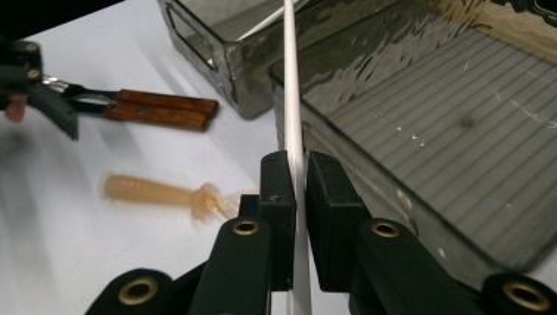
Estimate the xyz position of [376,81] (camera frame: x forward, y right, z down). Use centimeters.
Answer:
(28.1, 8.5, -6.6)

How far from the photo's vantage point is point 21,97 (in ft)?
0.671

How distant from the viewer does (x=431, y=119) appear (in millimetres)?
256

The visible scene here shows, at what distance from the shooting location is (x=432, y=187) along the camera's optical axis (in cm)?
22.1

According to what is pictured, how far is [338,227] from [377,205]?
0.099 m

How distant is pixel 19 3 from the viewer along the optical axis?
0.416 meters

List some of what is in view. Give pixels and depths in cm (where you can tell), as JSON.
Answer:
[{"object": "small amber utensil", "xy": [159, 192], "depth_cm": 21.6}, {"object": "thin white stick", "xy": [291, 87]}]

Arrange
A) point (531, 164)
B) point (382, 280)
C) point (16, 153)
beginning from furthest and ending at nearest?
point (16, 153)
point (531, 164)
point (382, 280)

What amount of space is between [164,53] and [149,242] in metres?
0.211

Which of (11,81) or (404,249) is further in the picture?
(11,81)

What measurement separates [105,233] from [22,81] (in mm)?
111

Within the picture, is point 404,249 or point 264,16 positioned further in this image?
point 264,16

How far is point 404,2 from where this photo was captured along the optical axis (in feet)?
0.756

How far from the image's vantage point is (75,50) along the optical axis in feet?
1.141

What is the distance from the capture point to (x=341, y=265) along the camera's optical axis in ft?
0.249

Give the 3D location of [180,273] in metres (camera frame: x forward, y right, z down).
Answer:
(0.197, -0.061, 0.072)

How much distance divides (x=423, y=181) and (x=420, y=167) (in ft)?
0.040

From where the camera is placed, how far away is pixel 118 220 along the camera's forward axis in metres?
0.221
